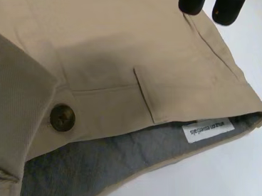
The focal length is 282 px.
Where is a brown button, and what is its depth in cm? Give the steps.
Pixel: (63, 117)
Edge pixels: (62, 104), (62, 131)
Size in pixels = 131 - 104 = 27 px
Physical size: about 1.9 cm
Distance = focal length * physical size / size in pixels = 282 * 1.9 / 27 = 19.8 cm
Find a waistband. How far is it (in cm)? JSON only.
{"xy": [108, 111], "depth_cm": 22.5}
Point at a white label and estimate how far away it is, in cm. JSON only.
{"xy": [208, 129], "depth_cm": 27.5}
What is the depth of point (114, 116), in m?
0.225
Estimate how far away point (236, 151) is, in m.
0.281
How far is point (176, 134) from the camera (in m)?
0.252
